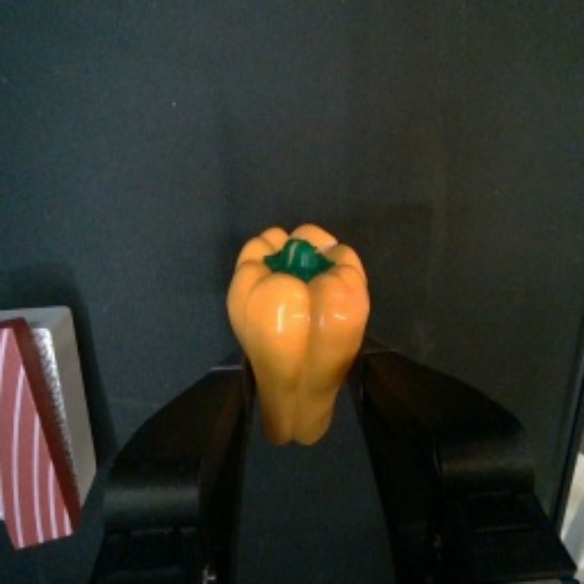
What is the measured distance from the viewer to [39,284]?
0.16 metres

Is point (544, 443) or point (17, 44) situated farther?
point (544, 443)

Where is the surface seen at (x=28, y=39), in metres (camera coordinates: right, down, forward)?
(-0.102, -0.074, 0.137)

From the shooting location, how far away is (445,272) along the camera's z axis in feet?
0.59

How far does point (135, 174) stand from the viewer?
15.3cm

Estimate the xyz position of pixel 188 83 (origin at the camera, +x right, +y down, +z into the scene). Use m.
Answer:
(-0.043, -0.066, 0.147)

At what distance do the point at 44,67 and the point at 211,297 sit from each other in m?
0.10

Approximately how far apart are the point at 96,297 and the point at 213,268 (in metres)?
0.05

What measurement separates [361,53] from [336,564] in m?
0.21

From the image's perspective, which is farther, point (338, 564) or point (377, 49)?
point (338, 564)

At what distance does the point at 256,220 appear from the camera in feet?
0.54

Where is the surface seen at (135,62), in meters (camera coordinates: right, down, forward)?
(-0.063, -0.070, 0.143)

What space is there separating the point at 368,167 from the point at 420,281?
0.05 meters

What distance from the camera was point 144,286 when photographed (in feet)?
0.54

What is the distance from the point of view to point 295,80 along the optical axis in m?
0.15

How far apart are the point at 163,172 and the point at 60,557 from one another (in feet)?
0.56

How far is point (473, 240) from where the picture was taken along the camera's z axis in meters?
0.18

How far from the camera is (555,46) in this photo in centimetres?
16.2

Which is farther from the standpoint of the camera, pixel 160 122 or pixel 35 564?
pixel 35 564

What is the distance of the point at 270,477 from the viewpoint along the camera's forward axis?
19.9cm

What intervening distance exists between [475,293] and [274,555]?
0.529ft
